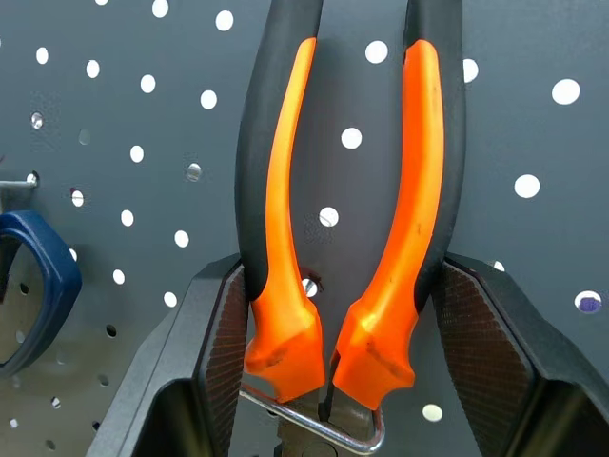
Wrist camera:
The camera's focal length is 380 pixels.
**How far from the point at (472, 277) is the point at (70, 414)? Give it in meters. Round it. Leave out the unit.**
0.19

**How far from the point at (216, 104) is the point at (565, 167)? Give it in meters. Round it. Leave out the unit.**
0.11

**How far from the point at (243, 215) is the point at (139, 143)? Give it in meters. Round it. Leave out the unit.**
0.07

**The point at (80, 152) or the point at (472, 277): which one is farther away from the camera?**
point at (80, 152)

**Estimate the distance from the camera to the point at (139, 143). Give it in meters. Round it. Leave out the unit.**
0.14

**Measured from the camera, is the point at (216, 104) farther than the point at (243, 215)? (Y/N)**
Y

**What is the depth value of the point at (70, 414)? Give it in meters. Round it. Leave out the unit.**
0.17

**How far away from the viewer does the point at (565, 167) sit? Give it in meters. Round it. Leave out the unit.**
0.10

